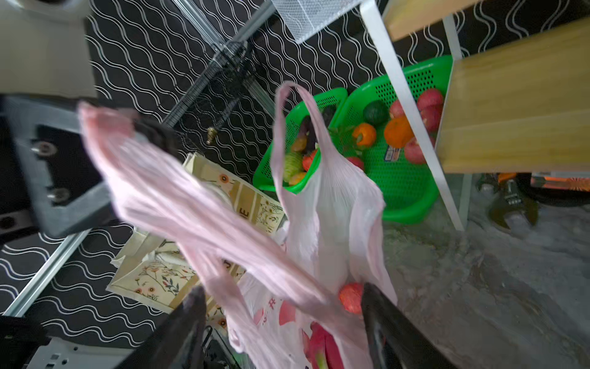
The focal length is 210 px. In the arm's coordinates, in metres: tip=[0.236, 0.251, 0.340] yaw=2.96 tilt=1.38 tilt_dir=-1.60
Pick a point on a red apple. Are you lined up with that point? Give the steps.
Red apple: pixel (412, 151)
Where the gripper would land, going straight down: (282, 296)
Offset right in the picture ≈ 0.126 m
Offset up in the picture ≈ 0.312 m
Picture right, in the arm's axes = (cos(yaw), sin(yaw)) = (cos(2.96), sin(2.96)) = (-0.984, 0.181)
Picture up, in the arm's axes = (-sin(yaw), cos(yaw)) = (-0.181, -0.984)
Move = offset right × picture right + offset up × picture up = 0.126 × (-0.984, 0.181) + 0.312 × (-0.181, -0.984) = (-0.180, -0.284) m
Goal = tip + move = (0.236, 0.251) + (-0.180, -0.284) = (0.056, -0.033) m
Distance to move = √((-0.180)² + (-0.284)²) = 0.336 m
Lined up (within 0.02 m)? 0.336 ≥ 0.02, so no
